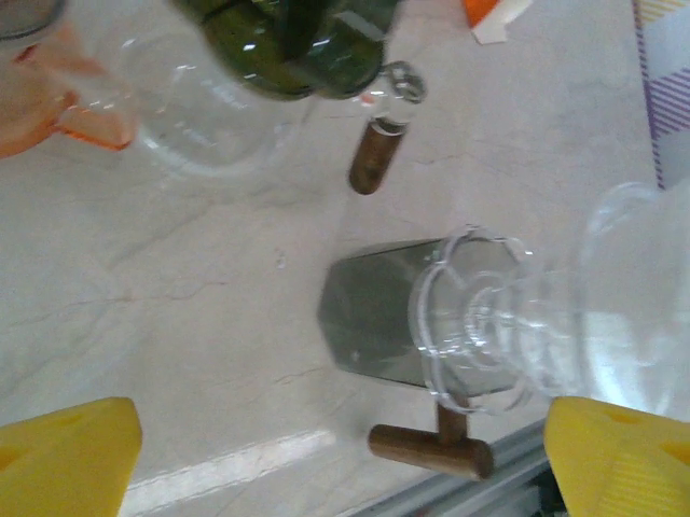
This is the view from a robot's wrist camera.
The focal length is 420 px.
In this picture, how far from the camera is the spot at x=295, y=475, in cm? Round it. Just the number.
25
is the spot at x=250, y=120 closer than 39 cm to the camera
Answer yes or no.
yes
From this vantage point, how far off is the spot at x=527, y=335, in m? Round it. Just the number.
0.15
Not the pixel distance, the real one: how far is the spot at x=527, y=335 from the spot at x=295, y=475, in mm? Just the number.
171
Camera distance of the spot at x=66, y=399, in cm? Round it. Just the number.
19
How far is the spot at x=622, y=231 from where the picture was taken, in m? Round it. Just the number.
0.13
